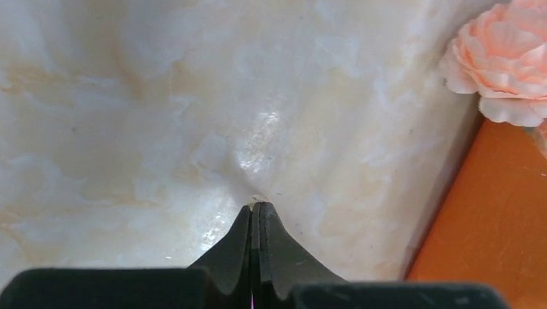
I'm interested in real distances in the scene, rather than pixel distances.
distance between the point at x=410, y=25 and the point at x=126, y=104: 0.133 metres.
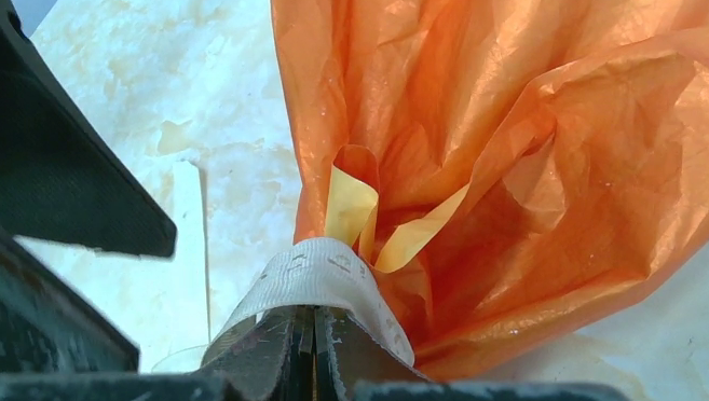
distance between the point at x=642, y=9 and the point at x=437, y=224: 0.093 metres.
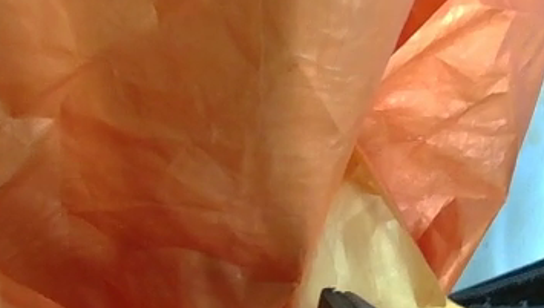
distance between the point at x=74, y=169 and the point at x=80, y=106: 0.012 metres.
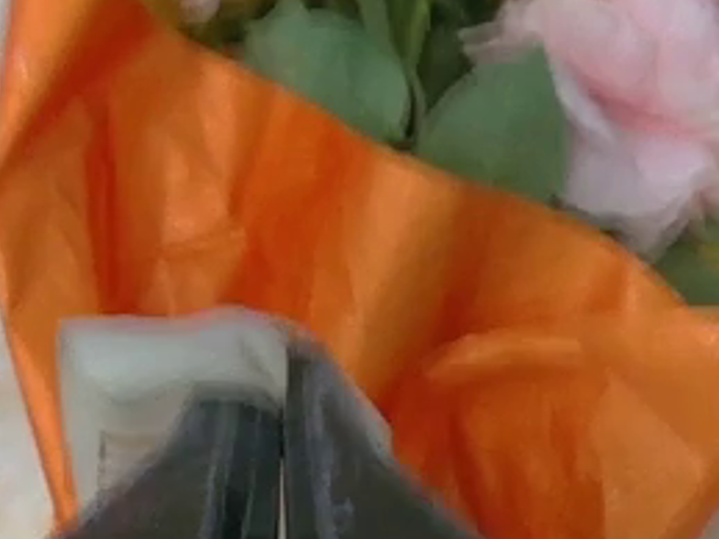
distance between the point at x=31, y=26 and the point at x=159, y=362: 0.156 metres.
